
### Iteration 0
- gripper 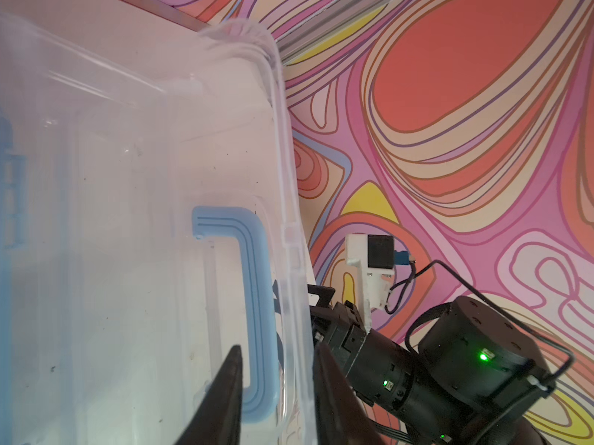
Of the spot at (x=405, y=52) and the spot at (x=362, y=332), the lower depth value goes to the spot at (x=362, y=332).

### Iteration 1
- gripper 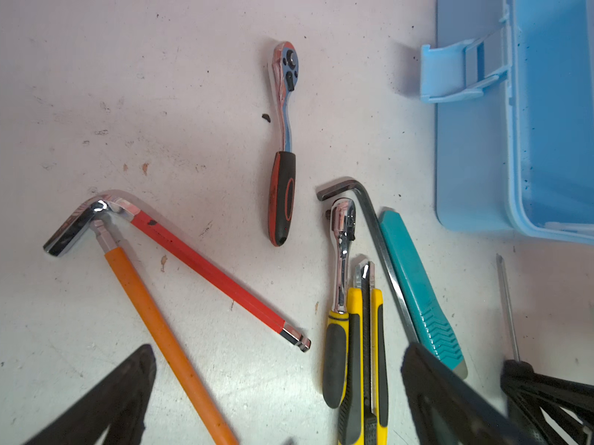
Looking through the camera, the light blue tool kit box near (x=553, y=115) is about 30.2 cm away.
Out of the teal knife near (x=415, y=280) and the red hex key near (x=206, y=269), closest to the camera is the red hex key.
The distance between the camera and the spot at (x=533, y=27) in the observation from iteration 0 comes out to 37.2 cm.
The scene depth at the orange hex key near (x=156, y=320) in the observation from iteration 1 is 15.6 cm.

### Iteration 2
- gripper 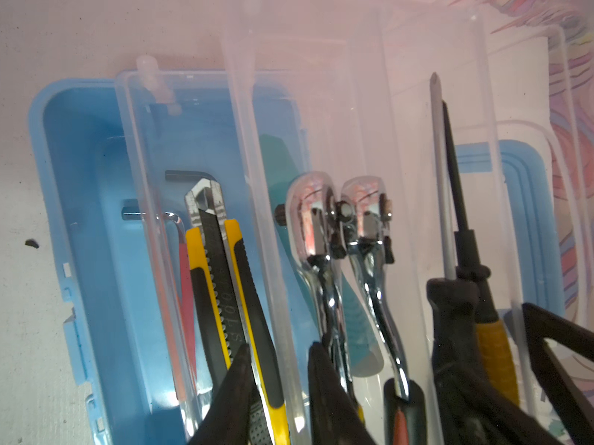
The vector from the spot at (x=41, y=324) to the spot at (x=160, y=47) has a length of 22.7 cm.
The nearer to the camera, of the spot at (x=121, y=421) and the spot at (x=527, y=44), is the spot at (x=121, y=421).
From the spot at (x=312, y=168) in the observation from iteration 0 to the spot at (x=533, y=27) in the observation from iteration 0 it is 38.4 cm.
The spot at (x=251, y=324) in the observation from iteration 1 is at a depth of 18.8 cm.
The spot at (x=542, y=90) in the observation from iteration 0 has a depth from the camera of 38.2 cm.
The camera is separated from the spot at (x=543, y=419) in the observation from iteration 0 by 47.6 cm.
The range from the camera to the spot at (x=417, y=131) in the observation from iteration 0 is 46.3 cm.
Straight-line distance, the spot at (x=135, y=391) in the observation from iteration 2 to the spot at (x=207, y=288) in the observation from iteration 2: 13.3 cm.
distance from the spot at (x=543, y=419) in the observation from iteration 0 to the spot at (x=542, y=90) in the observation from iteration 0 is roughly 51.2 cm
